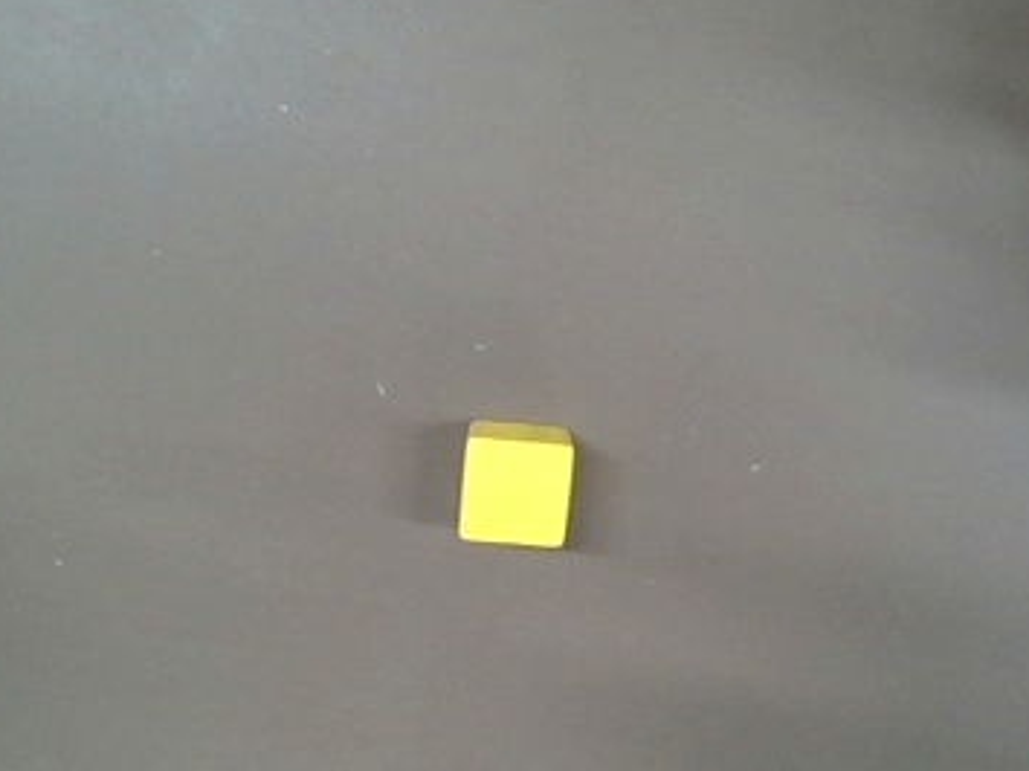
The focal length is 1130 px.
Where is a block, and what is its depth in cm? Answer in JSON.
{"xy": [517, 488], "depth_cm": 52.1}
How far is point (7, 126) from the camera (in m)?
0.54
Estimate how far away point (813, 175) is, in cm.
53.9
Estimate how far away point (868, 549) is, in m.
0.57
